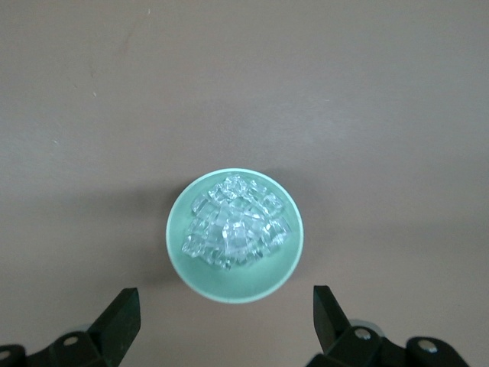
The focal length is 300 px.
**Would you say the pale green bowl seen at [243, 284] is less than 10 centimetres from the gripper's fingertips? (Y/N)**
N

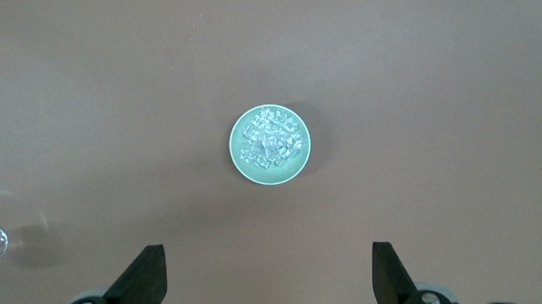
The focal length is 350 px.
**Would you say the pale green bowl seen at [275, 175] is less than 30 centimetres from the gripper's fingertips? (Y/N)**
N

